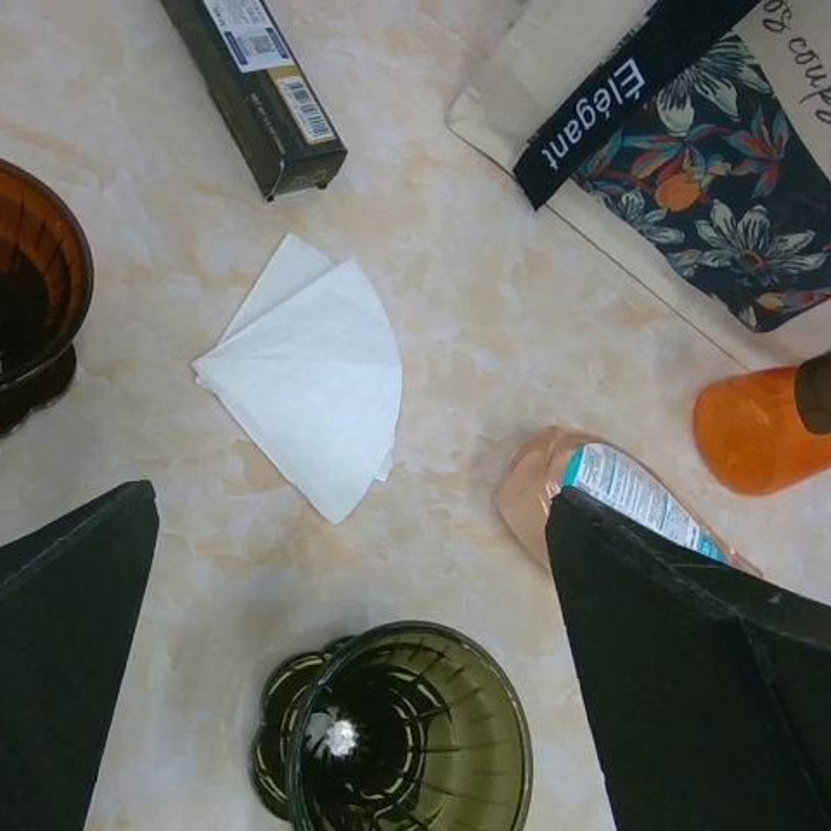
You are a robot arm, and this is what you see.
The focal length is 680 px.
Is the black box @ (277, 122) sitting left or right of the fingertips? left
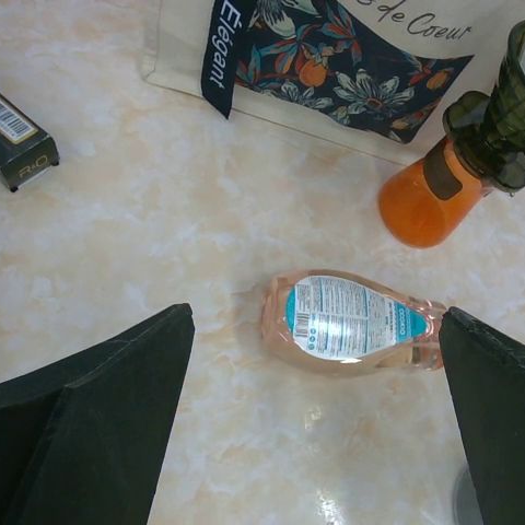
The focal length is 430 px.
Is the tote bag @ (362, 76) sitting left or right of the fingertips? right
